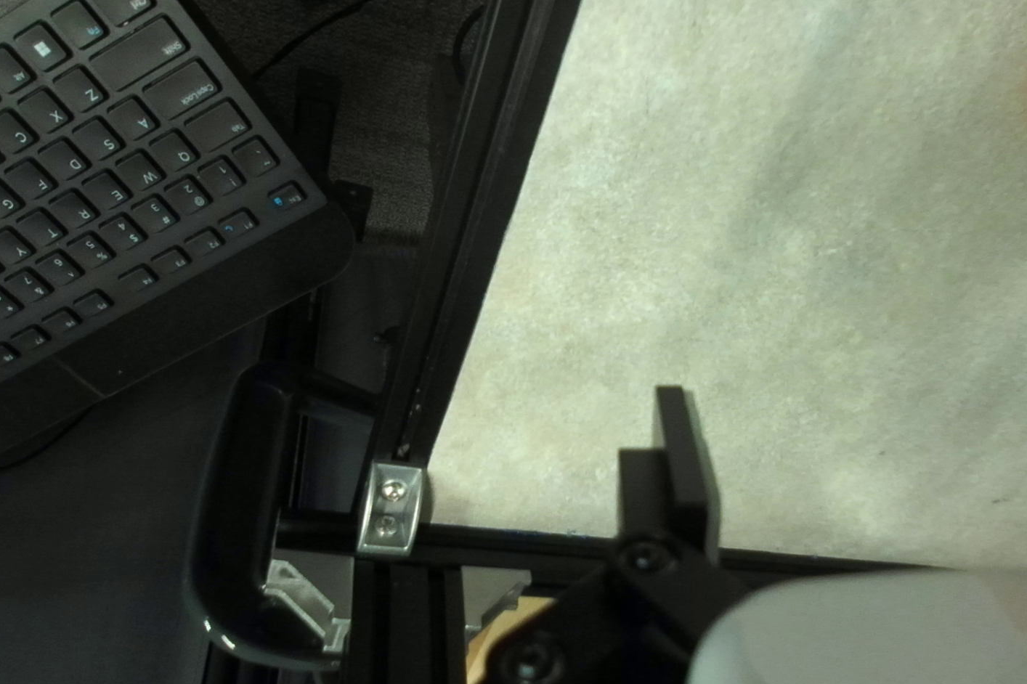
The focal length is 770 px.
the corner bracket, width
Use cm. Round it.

approximately 2cm

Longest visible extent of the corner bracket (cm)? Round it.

approximately 3cm

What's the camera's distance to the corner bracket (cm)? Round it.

approximately 28cm

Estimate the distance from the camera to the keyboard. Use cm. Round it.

approximately 36cm

